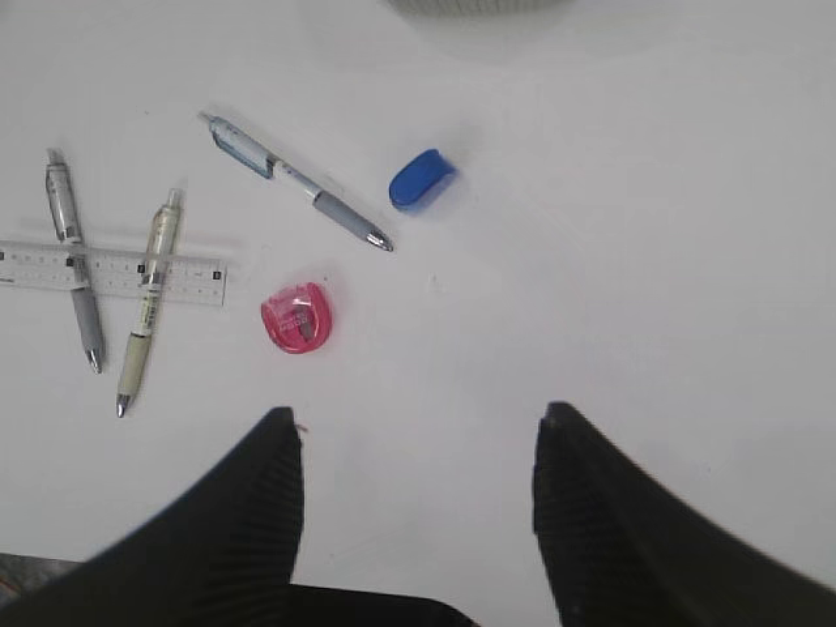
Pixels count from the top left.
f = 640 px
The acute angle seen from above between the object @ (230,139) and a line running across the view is 35°.
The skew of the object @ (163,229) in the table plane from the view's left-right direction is 79°.
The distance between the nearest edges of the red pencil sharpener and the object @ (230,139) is 3.8 cm.
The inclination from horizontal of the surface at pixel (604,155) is 0°.
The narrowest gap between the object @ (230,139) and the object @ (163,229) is 3.9 cm.
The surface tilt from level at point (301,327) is 9°.
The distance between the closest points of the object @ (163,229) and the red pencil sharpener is 7.2 cm.
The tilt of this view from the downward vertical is 10°.
